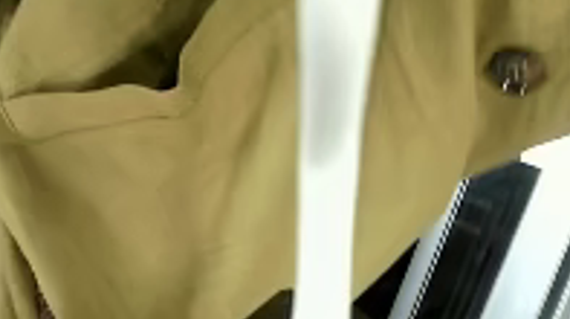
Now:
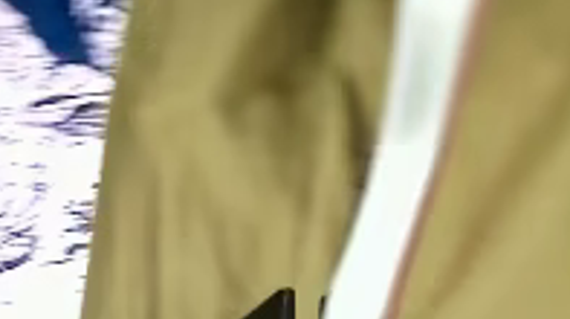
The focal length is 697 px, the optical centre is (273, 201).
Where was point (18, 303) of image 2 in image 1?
out of view
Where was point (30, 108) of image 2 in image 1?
out of view
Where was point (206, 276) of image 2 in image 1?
out of view
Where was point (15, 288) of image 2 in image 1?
out of view
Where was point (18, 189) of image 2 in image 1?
out of view
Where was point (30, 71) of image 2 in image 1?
out of view
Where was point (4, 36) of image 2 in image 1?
out of view
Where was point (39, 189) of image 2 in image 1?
out of view
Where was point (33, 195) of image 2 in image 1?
out of view
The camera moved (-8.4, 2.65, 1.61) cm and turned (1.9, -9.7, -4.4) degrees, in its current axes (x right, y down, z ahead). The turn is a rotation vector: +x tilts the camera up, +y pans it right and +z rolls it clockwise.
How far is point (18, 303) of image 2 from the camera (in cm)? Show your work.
In image 1: out of view, so can't triangulate
Depth by eye ~ 33.1 cm
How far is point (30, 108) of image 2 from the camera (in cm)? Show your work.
In image 1: out of view, so can't triangulate
Depth by eye ~ 32.1 cm
